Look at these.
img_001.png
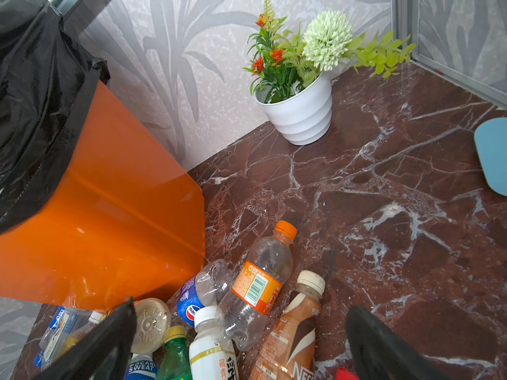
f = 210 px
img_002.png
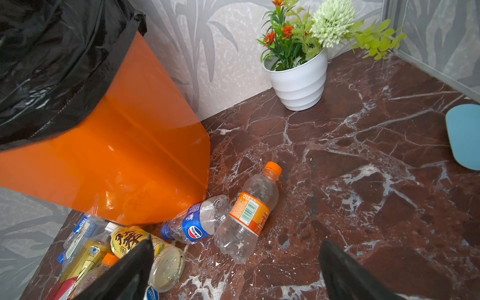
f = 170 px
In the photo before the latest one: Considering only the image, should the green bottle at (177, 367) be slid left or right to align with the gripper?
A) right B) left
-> A
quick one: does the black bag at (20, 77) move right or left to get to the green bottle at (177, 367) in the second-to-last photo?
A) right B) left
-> A
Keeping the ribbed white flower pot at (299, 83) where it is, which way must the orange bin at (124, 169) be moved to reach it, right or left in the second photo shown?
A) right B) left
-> A
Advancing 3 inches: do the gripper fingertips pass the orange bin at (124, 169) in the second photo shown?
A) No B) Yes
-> A
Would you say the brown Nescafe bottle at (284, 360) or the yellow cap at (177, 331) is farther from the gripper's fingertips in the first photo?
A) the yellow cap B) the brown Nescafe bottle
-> A
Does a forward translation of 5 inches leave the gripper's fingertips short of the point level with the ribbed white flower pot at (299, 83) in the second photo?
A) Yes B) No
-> A
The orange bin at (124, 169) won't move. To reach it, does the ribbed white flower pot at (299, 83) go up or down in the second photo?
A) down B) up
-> A
